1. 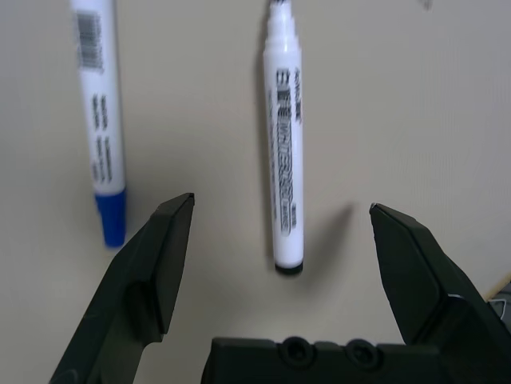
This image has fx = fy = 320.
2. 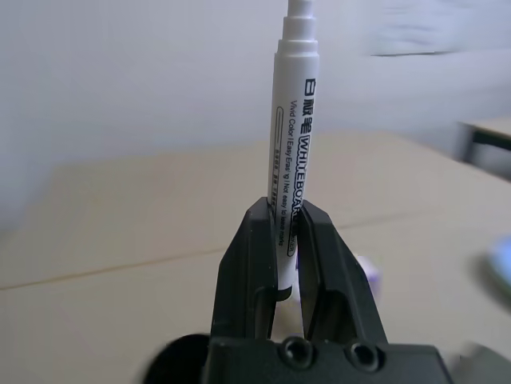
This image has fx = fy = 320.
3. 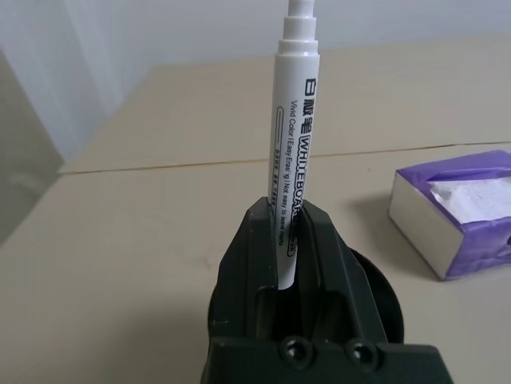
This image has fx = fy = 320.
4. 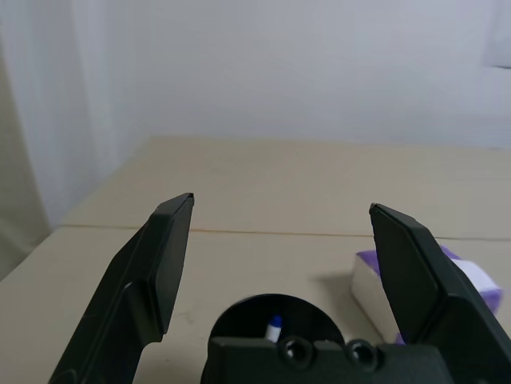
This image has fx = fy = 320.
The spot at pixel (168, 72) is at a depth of 0.954 meters.
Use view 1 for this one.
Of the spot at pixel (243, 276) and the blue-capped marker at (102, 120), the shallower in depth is the blue-capped marker at (102, 120).
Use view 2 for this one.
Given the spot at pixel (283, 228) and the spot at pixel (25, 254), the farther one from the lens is the spot at pixel (25, 254).
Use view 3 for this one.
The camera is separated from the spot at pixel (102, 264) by 0.334 meters.
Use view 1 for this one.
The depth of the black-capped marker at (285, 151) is 0.129 meters.
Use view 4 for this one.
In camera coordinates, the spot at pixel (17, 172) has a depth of 0.809 meters.
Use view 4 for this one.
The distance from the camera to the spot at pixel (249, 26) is 0.910 meters.
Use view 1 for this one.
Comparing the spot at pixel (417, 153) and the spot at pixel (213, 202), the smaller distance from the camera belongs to the spot at pixel (417, 153).
